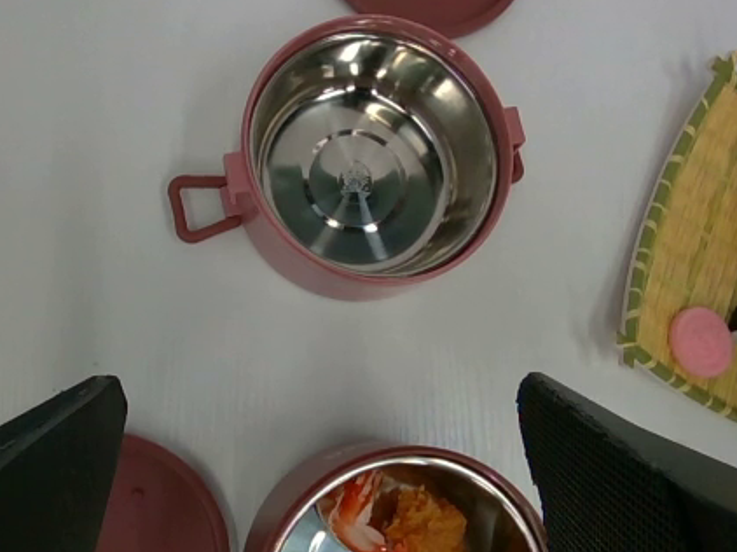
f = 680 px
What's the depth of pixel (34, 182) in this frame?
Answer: Estimated at 37.0 cm.
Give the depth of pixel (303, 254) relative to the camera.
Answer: It's roughly 34.2 cm from the lens.
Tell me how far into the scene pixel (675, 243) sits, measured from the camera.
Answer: Close to 45.6 cm.
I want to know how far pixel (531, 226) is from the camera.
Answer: Depth: 44.1 cm.
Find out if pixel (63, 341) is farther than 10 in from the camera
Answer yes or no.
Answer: yes
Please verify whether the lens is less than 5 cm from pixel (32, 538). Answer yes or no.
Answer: no
